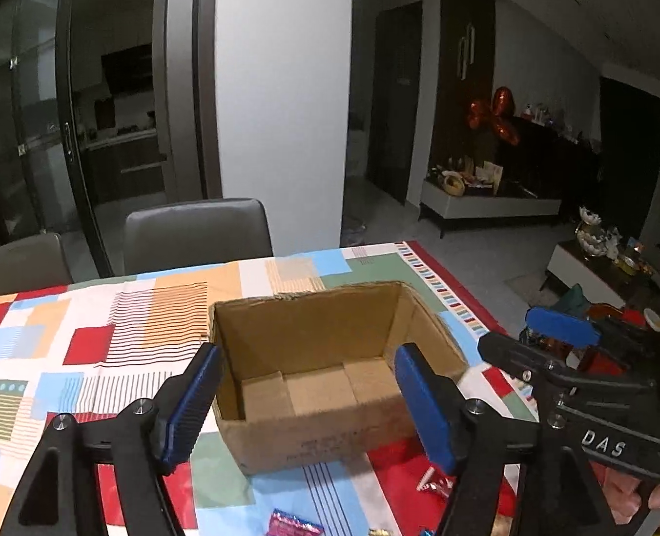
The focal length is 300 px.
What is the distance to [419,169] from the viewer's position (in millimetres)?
2589

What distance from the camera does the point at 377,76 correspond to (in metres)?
2.899

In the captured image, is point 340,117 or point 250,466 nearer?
point 250,466

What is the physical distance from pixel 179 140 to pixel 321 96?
0.717 metres

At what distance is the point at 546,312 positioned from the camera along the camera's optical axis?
164mm

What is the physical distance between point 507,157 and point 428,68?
1.163 metres

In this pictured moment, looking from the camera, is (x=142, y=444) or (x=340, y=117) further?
(x=340, y=117)

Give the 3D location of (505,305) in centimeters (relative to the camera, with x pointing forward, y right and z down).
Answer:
(171.1, 114.6, 24.1)

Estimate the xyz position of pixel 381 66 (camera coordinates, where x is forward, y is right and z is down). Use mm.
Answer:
(2774, 611, -2251)

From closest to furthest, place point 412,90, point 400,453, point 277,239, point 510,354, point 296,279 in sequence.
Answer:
point 510,354 → point 400,453 → point 296,279 → point 277,239 → point 412,90

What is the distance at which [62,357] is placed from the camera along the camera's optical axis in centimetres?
35.9

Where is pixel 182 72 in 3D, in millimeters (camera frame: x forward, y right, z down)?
(1029, -651, -895)

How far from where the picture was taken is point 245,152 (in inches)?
48.33

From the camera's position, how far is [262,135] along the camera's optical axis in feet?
3.964

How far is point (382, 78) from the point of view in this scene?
2.837 meters

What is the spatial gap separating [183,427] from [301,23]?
4.624 feet

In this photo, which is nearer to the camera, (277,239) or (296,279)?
(296,279)

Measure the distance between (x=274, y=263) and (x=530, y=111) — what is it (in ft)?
10.415

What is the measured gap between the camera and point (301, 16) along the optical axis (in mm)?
942

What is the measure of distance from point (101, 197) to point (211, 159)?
2.516 metres

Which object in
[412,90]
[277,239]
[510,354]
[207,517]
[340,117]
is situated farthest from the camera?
[412,90]

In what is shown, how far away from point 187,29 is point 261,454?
150.5cm

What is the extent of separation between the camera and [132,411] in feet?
0.226
